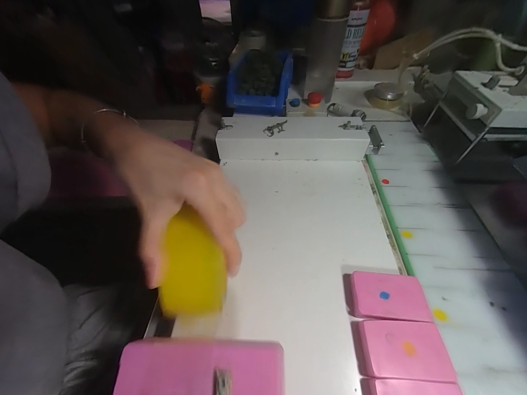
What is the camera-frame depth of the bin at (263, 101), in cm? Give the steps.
Edge pixels: (226, 80), (291, 80)
Real span across the line of sight ≈ 14.3 cm
Span in the image = 291 - 226 = 65 px
Focal length ≈ 220 px
Depth = focal length · real span / span in the image = 220 · 14.3 / 65 = 48.4 cm
